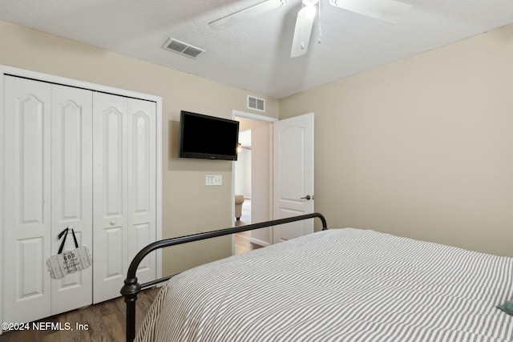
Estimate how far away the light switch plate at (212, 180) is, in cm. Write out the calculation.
Edges: (205, 180), (222, 180)
Physical size ~ 22.7 cm
Apparent size = 222 - 205 = 17 px
Focal length ~ 230 px
Distance from the camera = focal length * physical size / apparent size = 230 * 22.7 / 17 = 307.1 cm
